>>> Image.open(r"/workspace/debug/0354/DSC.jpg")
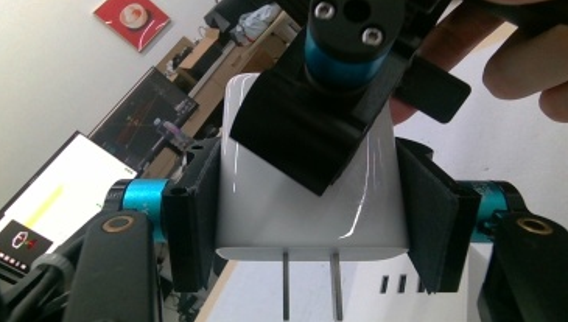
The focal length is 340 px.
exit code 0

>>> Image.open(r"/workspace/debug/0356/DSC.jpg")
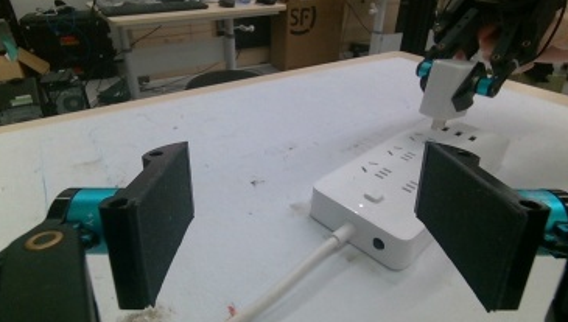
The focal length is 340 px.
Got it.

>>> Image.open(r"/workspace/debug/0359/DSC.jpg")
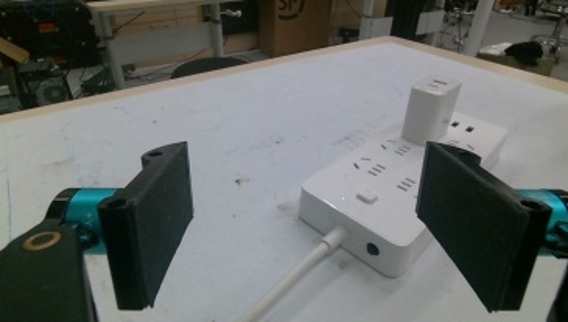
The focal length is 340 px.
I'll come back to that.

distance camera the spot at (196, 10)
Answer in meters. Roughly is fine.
2.2m.

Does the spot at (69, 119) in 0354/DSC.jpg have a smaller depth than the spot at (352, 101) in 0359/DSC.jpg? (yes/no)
No.

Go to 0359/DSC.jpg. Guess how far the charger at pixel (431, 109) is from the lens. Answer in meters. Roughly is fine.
0.3m.

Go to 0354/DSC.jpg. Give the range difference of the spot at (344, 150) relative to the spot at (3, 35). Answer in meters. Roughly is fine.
-2.4m.

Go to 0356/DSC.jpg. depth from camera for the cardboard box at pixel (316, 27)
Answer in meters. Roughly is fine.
2.7m.

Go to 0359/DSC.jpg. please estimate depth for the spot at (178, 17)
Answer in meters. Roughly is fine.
2.2m.

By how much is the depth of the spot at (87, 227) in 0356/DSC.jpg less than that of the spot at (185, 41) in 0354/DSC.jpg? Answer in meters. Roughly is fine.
3.1m.

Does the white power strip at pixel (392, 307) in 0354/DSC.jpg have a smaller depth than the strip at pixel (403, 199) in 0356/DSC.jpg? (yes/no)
Yes.

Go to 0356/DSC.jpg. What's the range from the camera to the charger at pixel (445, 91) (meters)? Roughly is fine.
0.3m.

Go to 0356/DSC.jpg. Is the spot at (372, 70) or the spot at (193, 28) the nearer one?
The spot at (372, 70).

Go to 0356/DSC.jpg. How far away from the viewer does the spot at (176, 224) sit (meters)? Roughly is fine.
0.1m.

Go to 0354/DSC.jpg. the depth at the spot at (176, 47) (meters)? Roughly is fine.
3.1m.

